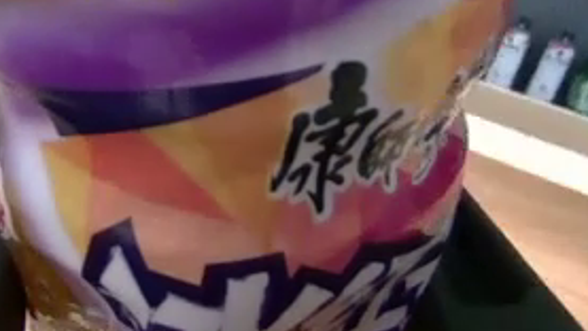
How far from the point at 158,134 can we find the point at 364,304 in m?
0.033

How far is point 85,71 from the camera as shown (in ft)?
0.191

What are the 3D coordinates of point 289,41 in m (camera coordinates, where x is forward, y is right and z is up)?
(0.059, -0.001, 0.010)

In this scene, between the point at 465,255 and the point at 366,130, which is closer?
the point at 366,130

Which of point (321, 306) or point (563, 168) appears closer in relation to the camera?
point (321, 306)

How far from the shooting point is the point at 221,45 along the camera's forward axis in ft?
0.188

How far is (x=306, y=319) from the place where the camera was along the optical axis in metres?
0.078

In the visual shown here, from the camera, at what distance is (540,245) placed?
1.603 feet

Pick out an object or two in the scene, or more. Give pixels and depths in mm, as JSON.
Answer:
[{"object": "bottle", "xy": [245, 107], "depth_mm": 61}]

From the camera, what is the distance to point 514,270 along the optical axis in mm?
92

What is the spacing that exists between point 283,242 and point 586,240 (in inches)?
17.40

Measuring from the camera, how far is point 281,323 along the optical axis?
7.7 cm

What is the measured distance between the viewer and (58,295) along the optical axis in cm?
7.7

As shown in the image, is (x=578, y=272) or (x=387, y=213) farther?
(x=578, y=272)

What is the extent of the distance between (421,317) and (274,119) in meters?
0.037

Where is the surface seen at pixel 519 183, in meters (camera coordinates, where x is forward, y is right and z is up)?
(0.481, 0.138, -0.010)

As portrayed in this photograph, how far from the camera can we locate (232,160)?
6.4 cm
